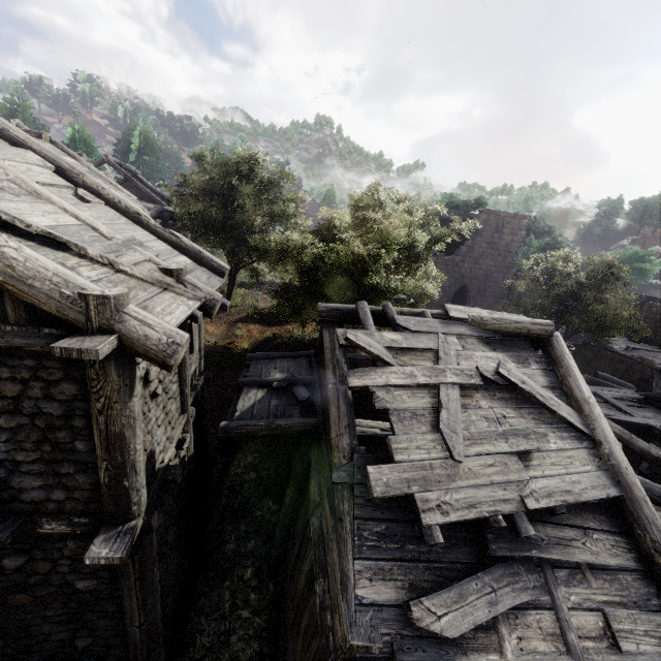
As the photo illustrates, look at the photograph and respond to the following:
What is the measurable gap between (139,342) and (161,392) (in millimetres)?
2267

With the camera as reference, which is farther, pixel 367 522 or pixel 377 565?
pixel 367 522

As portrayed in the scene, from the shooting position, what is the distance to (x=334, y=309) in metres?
6.95

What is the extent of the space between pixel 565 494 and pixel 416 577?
2.61 metres

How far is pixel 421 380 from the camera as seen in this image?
18.1 ft

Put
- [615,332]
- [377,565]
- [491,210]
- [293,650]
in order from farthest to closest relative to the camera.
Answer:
[491,210], [615,332], [293,650], [377,565]

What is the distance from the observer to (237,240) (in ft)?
59.6

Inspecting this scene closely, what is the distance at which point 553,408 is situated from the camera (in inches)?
234

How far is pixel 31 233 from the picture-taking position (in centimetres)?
468

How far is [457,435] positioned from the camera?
16.4 feet

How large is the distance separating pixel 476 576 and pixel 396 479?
5.12 ft

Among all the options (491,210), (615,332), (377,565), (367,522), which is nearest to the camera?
(377,565)

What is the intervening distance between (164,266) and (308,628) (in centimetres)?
662

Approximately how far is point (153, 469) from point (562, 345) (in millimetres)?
8321

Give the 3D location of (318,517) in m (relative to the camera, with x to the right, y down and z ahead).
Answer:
(-0.20, 3.21, 5.66)

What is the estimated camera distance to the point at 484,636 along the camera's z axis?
3986 millimetres

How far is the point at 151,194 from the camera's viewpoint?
26.5m

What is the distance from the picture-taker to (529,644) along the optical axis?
13.2 feet

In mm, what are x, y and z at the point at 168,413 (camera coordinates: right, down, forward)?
(-3194, 1643, 6531)

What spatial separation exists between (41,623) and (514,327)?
10.1m

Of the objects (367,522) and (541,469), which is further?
(541,469)

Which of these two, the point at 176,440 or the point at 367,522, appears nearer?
the point at 367,522

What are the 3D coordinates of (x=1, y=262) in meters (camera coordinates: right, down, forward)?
(-3.82, -0.79, 3.84)
